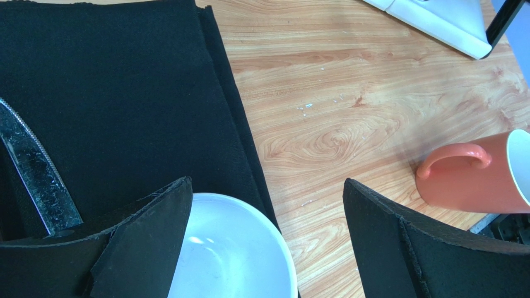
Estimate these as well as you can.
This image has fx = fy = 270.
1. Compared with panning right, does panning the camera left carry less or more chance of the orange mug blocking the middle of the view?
less
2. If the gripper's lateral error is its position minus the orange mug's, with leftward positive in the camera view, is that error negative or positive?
positive
